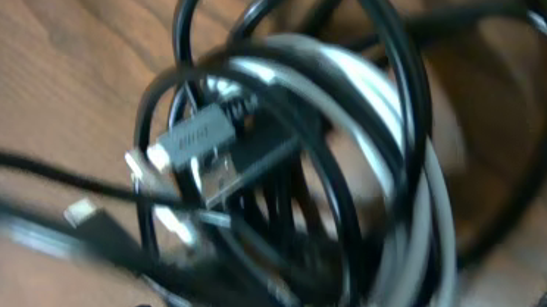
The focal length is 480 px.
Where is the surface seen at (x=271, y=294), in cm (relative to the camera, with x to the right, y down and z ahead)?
(0.0, 3.5, 11.9)

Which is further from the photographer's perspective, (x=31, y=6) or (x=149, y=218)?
(x=31, y=6)

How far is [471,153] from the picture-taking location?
0.357ft

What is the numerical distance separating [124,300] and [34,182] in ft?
0.234

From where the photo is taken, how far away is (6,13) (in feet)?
0.750

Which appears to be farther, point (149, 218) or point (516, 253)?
point (149, 218)

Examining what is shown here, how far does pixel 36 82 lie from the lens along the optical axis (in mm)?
217

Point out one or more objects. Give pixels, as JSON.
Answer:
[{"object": "white cord", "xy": [415, 215]}]

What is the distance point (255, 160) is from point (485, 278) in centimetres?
6.3

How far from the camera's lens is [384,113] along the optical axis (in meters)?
0.091

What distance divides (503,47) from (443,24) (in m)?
0.015

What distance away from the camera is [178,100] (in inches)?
5.24

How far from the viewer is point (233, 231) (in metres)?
0.129

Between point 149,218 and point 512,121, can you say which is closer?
point 512,121

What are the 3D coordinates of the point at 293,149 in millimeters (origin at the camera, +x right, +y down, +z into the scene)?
(5, -1, 120)

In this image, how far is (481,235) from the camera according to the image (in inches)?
4.13

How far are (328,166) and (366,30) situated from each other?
0.042 metres

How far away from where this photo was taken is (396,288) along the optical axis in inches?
3.52
